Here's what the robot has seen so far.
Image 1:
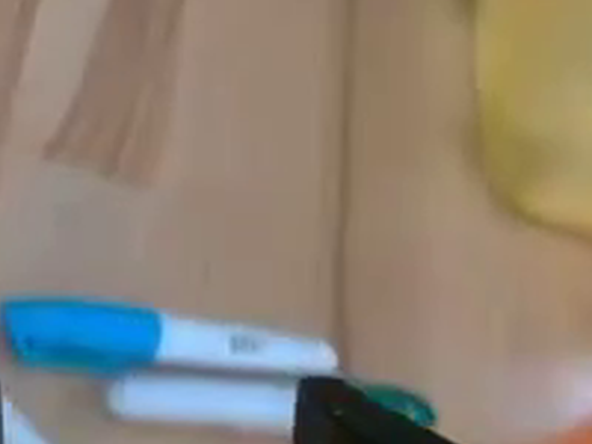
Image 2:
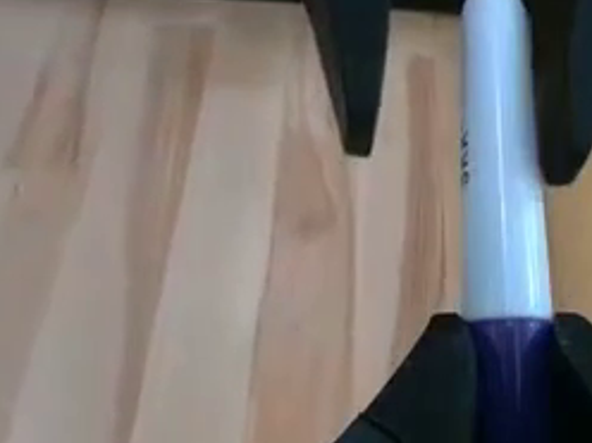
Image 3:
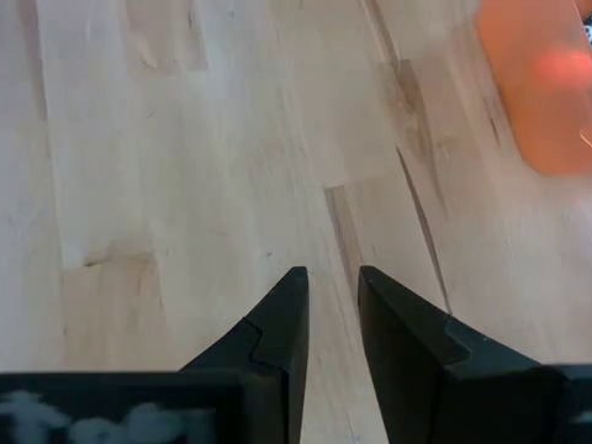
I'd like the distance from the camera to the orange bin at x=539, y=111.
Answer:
0.189 m.
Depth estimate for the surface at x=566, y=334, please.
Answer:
0.191 m.
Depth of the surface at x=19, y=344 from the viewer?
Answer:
0.182 m.
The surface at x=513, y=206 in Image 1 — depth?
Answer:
0.321 m.
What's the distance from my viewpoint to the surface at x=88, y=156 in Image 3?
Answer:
0.204 m.
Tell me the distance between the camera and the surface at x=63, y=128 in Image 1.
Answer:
0.250 m.
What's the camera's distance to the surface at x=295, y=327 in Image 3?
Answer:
0.071 m.
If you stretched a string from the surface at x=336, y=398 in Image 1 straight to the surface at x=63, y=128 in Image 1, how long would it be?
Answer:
0.166 m.
